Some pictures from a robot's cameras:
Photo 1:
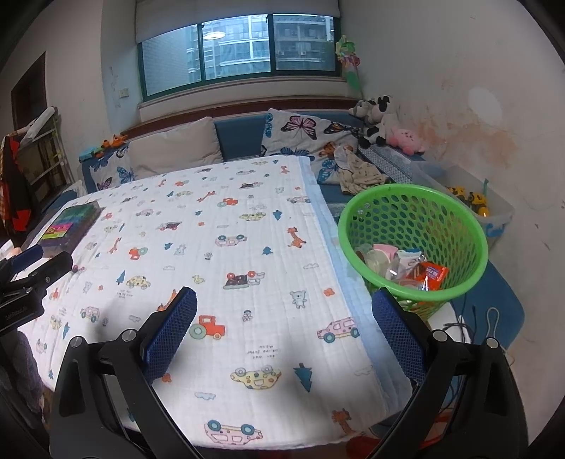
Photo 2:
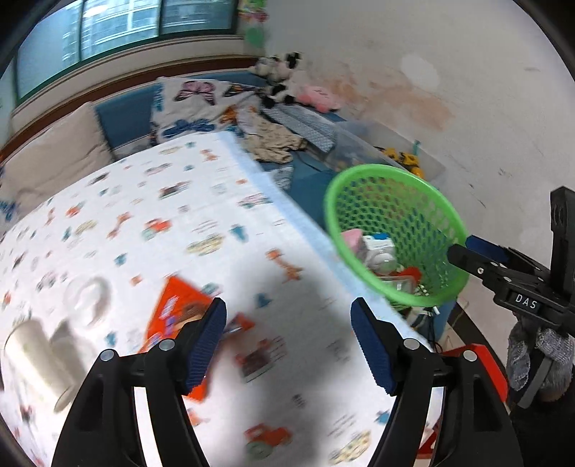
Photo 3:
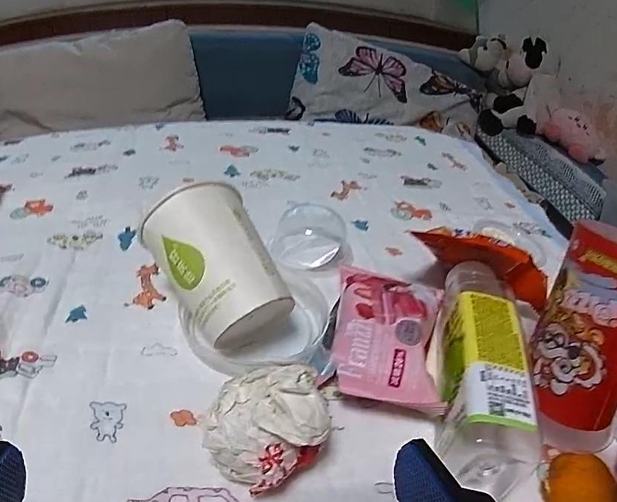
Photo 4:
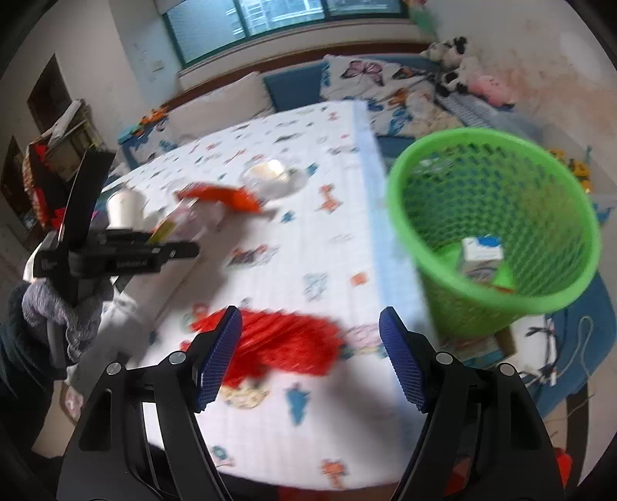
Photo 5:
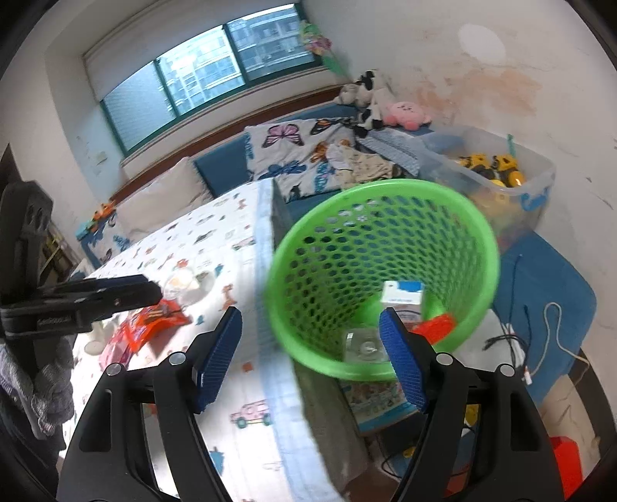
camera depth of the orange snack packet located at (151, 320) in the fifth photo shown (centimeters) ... 27.5
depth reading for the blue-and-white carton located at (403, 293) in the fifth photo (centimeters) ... 34.5
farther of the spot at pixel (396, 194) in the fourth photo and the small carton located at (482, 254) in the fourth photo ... small carton located at (482, 254) in the fourth photo
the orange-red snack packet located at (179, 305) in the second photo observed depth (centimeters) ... 19.3
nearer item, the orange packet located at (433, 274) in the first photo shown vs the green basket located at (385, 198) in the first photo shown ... orange packet
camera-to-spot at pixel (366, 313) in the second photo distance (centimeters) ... 9.6
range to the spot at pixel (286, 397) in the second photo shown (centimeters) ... 17.0
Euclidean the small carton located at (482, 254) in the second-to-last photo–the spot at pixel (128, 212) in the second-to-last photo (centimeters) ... 53.9
